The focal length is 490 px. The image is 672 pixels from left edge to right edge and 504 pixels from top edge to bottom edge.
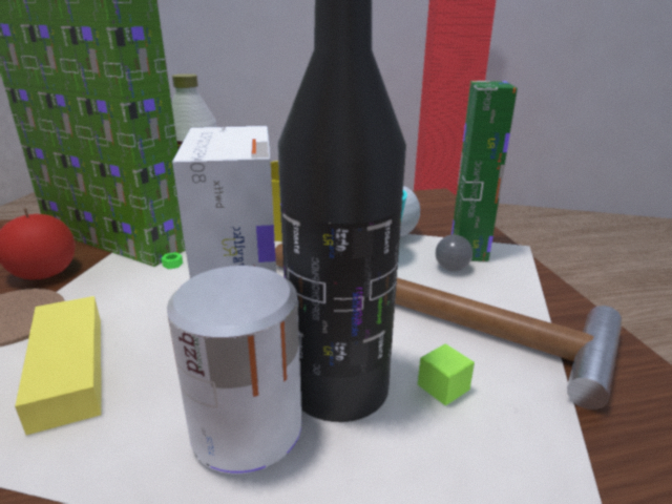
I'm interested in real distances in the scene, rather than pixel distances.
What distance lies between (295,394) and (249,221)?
0.130 meters

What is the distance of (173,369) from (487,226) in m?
0.351

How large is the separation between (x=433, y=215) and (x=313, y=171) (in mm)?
442

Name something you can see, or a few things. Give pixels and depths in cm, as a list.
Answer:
- nut (172,260): 53.0 cm
- can (237,365): 26.0 cm
- box (226,198): 34.8 cm
- ball (454,253): 51.0 cm

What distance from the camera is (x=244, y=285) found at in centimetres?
28.9

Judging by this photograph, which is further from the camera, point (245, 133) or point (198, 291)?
point (245, 133)

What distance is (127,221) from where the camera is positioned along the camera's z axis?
0.528 meters

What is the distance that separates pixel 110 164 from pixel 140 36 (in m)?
0.131

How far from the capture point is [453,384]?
0.347 metres

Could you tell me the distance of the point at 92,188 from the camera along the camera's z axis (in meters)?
0.536

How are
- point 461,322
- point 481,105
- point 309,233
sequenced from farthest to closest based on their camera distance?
1. point 481,105
2. point 461,322
3. point 309,233

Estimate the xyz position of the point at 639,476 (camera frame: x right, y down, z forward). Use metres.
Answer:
(0.188, 0.139, 0.302)

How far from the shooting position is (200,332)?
0.252m

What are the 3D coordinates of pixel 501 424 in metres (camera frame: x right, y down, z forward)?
(0.115, 0.120, 0.338)

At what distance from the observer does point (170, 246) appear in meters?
0.551

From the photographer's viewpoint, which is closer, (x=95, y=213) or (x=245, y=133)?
(x=245, y=133)

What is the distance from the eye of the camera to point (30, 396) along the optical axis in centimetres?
32.2

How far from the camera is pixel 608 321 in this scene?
15.88 inches
